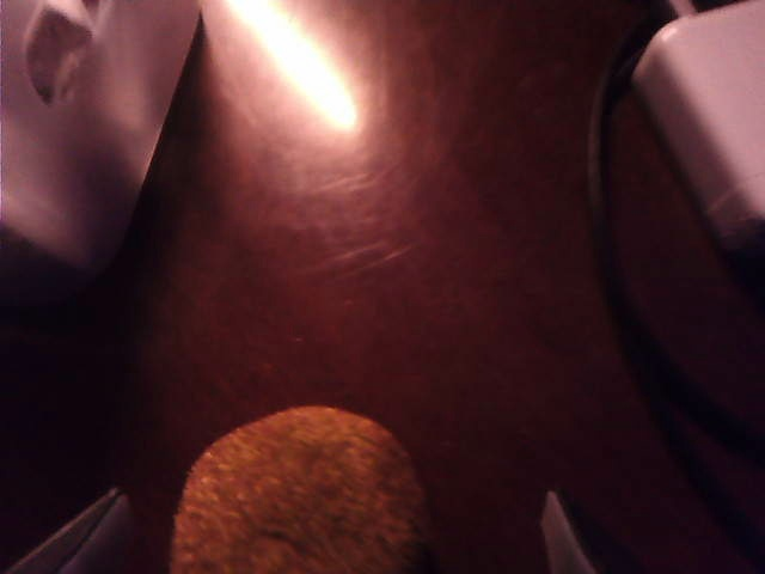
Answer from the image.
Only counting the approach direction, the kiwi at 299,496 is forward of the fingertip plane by 0.01 metres.
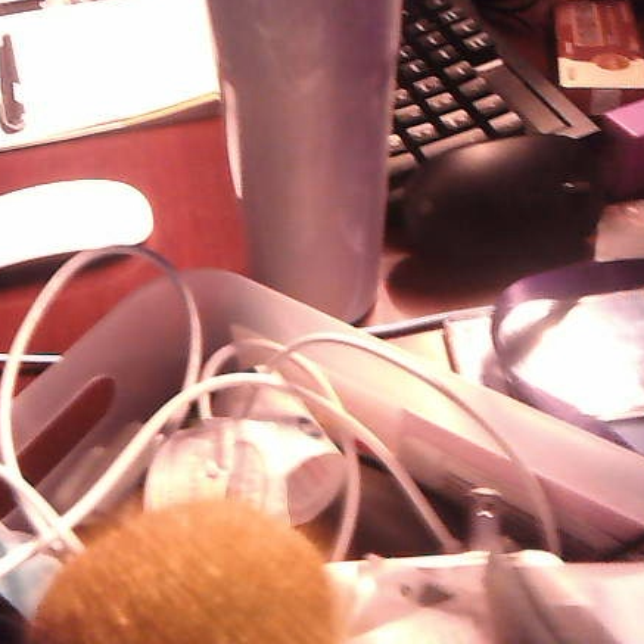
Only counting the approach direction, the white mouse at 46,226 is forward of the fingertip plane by 0.27 metres.
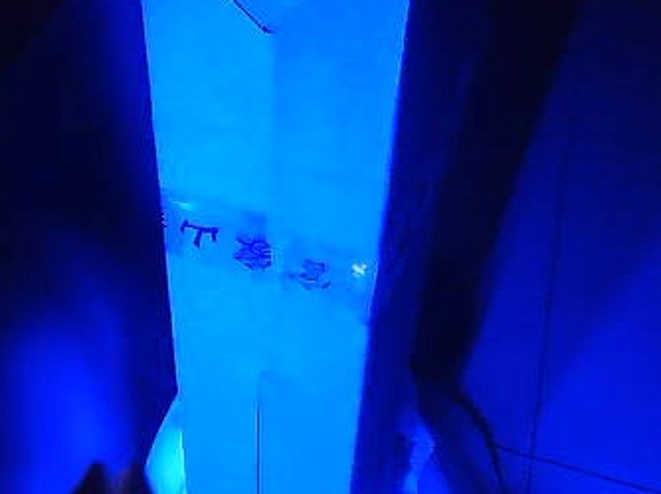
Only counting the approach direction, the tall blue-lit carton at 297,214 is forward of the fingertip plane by 0.27 metres.
